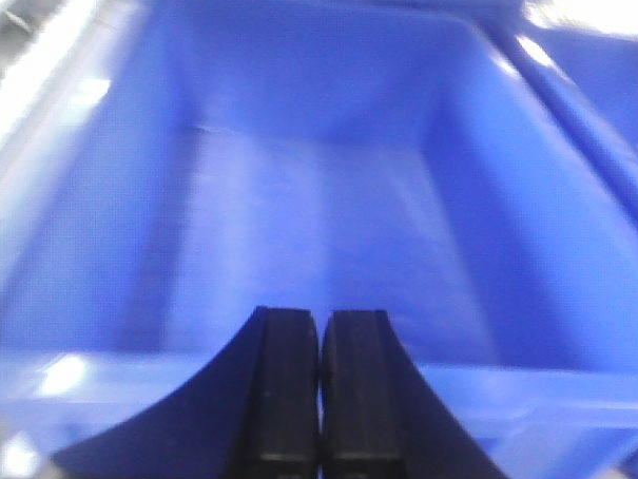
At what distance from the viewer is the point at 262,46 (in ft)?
1.872

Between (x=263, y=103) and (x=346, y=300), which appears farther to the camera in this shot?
(x=263, y=103)

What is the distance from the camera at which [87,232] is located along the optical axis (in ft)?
1.084

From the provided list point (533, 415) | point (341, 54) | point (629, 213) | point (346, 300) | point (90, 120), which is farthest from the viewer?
point (341, 54)

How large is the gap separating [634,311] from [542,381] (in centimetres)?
10.6

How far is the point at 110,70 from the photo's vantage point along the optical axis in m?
0.379

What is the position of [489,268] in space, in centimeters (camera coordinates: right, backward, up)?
(15.0, -46.7, -2.5)

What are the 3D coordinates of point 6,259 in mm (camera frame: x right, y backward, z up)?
(-141, -235, -9)

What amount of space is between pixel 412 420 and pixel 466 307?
1.363ft

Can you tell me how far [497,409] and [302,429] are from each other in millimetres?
157

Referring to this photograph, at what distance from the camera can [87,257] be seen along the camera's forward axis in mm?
333

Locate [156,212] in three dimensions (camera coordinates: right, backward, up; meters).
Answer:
(-0.161, -0.514, 0.027)

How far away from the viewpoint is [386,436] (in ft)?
0.257

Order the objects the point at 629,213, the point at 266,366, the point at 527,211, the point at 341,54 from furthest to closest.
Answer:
the point at 341,54 > the point at 527,211 > the point at 629,213 > the point at 266,366

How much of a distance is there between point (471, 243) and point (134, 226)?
1.019 ft

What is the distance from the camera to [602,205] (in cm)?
33.8

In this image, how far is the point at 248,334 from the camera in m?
0.107

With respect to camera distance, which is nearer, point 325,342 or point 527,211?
point 325,342

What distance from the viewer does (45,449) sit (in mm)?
237

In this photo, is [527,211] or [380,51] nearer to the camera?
[527,211]

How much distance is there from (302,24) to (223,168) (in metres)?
0.178

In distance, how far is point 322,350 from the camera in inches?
4.21

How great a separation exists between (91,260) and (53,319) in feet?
0.210
